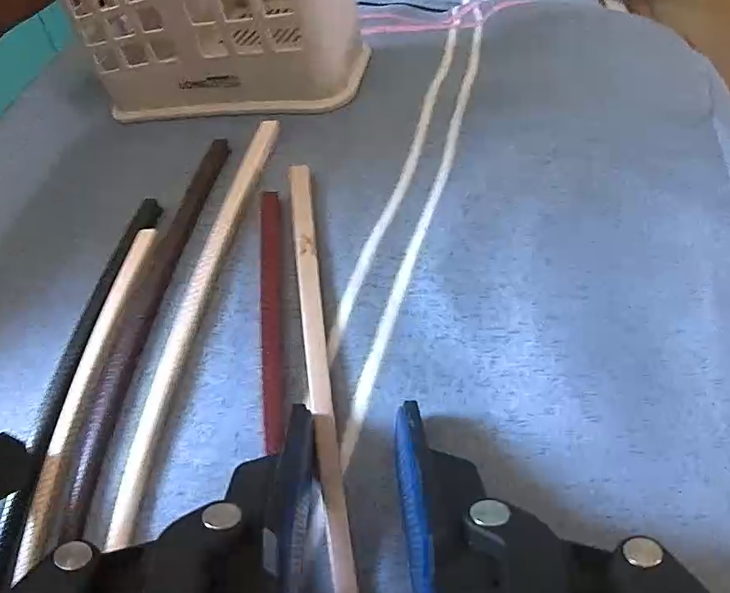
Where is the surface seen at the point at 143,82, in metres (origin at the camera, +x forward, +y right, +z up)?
(0.212, -0.107, 0.104)

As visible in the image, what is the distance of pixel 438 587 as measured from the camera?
6.8 centimetres

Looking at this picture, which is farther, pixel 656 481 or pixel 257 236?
pixel 257 236

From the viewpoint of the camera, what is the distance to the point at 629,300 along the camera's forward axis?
13.5cm

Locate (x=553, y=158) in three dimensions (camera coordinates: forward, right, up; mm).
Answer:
(168, 68, 50)

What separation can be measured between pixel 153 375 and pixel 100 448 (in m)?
0.028

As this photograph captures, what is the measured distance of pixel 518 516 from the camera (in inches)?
3.07

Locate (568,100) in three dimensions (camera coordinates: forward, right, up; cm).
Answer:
(18.0, 8.2, 7.8)

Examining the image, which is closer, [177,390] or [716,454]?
[716,454]

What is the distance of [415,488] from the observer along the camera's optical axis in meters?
0.091

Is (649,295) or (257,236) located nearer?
(649,295)

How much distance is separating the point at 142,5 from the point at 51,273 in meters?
0.119

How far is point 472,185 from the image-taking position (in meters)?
0.170

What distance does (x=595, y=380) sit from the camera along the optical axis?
12.5cm

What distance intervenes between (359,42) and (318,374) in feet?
0.549

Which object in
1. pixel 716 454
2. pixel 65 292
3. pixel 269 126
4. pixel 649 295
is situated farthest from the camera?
pixel 269 126

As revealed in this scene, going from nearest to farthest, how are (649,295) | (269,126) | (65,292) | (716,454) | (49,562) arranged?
(49,562) → (716,454) → (649,295) → (65,292) → (269,126)

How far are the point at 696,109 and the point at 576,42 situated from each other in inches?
2.42

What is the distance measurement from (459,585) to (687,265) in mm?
125

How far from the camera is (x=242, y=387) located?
13.9 cm

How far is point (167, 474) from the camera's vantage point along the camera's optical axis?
0.125 m

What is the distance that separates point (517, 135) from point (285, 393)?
125 millimetres

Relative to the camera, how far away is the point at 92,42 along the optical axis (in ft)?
0.635
